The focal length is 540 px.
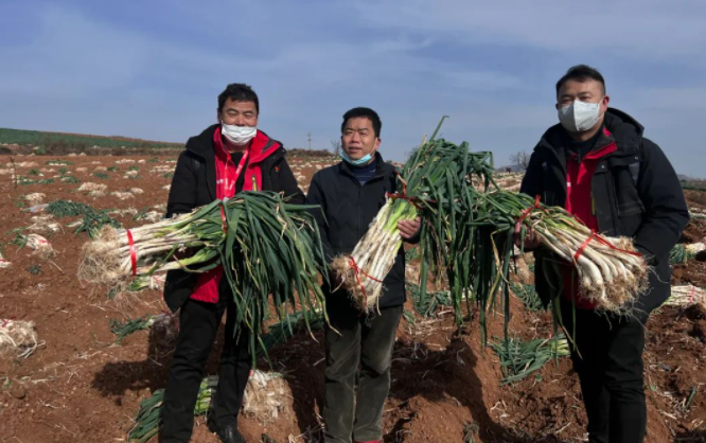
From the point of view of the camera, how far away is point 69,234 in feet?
22.5

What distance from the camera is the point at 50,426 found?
2878 mm

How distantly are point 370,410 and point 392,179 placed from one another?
3.89 feet

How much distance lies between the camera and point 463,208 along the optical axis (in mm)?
2583

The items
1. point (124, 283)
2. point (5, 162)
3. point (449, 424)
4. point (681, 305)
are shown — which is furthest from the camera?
point (5, 162)

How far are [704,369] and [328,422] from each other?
107 inches

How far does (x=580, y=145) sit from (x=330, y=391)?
1.68m

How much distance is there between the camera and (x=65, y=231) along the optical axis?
23.0ft

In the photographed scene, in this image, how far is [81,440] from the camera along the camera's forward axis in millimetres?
2794

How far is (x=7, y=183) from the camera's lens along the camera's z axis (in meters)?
11.5

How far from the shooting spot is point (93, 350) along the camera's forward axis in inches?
150

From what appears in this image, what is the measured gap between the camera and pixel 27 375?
11.5 ft

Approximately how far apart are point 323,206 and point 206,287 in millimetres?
687

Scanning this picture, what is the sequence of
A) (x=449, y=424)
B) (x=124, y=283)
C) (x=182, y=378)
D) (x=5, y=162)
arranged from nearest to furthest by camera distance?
(x=124, y=283), (x=182, y=378), (x=449, y=424), (x=5, y=162)

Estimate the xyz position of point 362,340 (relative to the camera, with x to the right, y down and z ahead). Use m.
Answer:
(0.05, 0.62, 2.82)

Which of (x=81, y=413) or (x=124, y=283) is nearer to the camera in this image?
(x=124, y=283)

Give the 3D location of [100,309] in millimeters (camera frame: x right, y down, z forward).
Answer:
(-2109, 738, 4512)

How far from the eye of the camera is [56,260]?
19.1 feet

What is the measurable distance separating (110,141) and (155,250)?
5009 cm

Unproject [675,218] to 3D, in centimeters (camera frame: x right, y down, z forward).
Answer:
(134, -1, 224)

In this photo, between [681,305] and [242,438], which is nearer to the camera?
[242,438]

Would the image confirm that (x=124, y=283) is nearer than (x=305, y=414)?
Yes

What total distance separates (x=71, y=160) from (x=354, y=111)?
20154mm
